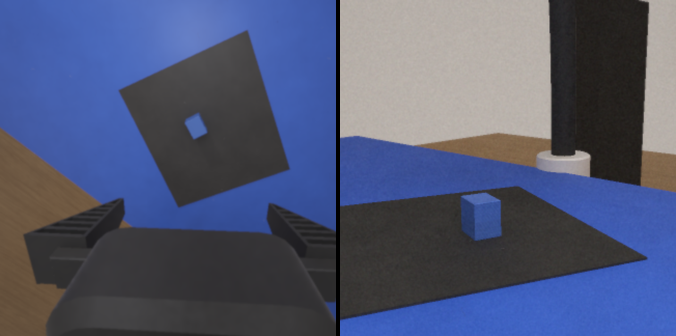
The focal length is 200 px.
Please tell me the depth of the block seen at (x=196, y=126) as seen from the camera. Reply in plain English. It's about 342 millimetres away.
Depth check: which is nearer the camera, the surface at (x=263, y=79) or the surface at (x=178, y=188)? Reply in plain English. Pretty sure it's the surface at (x=263, y=79).
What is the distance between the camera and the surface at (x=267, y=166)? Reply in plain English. Roughly 391 millimetres.
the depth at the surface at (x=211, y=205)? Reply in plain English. About 454 millimetres.
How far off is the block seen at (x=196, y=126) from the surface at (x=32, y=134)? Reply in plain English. Estimated: 348 millimetres.
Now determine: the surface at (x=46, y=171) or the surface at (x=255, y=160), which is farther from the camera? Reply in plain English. The surface at (x=46, y=171), I'd say.
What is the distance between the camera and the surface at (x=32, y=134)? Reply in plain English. The depth is 444 millimetres.
